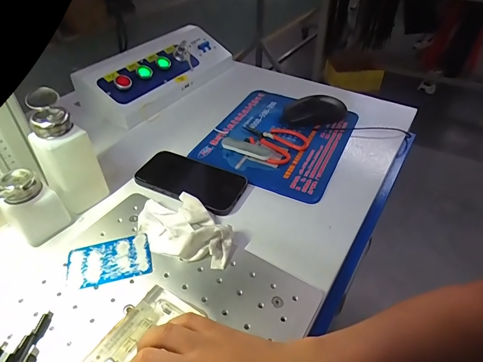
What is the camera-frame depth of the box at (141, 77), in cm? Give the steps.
Opposite edges: (84, 107), (225, 48)
True span parallel to the image plane: about 30.1 cm
Span in pixels = sqrt((225 - 84)^2 + (107 - 48)^2) = 153 px
Focal length: about 330 px
Distance from the camera = focal length * true span / span in pixels = 330 * 30.1 / 153 = 64.9 cm
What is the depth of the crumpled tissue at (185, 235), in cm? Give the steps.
Opposite edges: (138, 215), (232, 242)
True span parallel to the image plane: about 11.3 cm
Span in pixels = sqrt((232 - 138)^2 + (242 - 215)^2) = 98 px
Distance from the camera = focal length * true span / span in pixels = 330 * 11.3 / 98 = 38.1 cm
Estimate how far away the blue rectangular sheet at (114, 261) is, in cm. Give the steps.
Opposite edges: (66, 273), (150, 252)
True span parallel to the image plane: about 9.4 cm
Span in pixels = sqrt((150 - 66)^2 + (273 - 252)^2) = 87 px
Distance from the camera = focal length * true span / span in pixels = 330 * 9.4 / 87 = 35.7 cm
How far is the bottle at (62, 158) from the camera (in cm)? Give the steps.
Opposite edges: (36, 89), (91, 207)
True span parallel to the image plane: about 15.5 cm
Span in pixels = sqrt((91 - 36)^2 + (207 - 89)^2) = 130 px
Distance from the camera = focal length * true span / span in pixels = 330 * 15.5 / 130 = 39.3 cm
